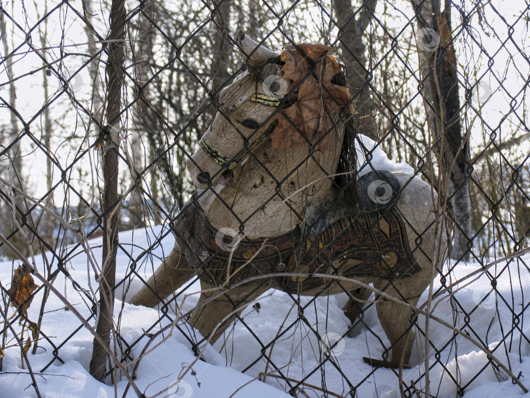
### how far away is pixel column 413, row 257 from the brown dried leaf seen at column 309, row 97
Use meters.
0.334 m

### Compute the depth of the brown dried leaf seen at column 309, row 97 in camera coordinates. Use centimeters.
100.3 cm

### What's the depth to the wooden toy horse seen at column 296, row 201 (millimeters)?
1094 mm

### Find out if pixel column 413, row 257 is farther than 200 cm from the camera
no

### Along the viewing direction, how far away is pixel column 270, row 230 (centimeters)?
109.8 cm

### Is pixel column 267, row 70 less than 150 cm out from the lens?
yes

